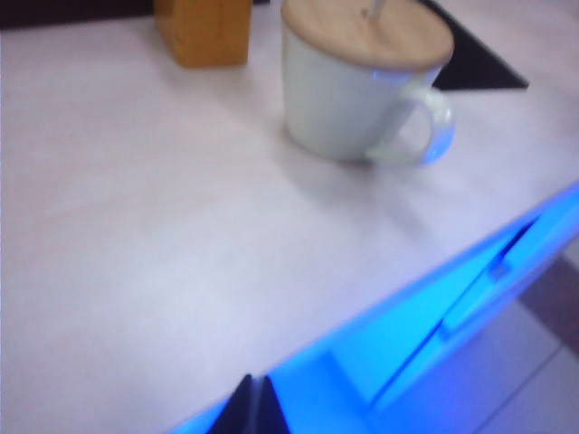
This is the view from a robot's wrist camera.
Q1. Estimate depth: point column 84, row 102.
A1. 27.4 centimeters

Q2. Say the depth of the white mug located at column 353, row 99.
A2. 22.9 centimeters

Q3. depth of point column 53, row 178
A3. 22.8 centimeters

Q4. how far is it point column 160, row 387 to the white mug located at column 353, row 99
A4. 17.2 centimeters

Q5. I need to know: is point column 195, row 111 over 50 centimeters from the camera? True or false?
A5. false

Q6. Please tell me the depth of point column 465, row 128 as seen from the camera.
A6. 33.1 centimeters

